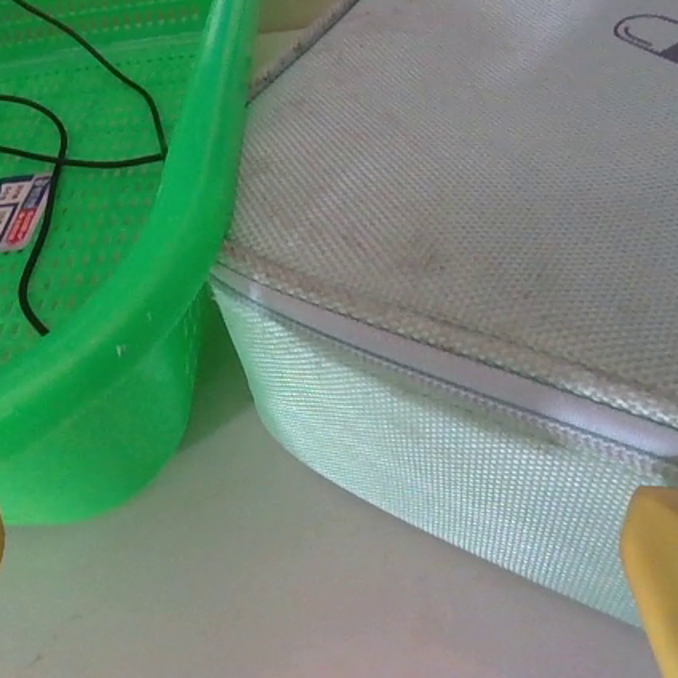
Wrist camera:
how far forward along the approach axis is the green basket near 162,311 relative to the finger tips 2.9 centimetres
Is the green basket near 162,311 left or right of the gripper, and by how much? left by 2.6 centimetres
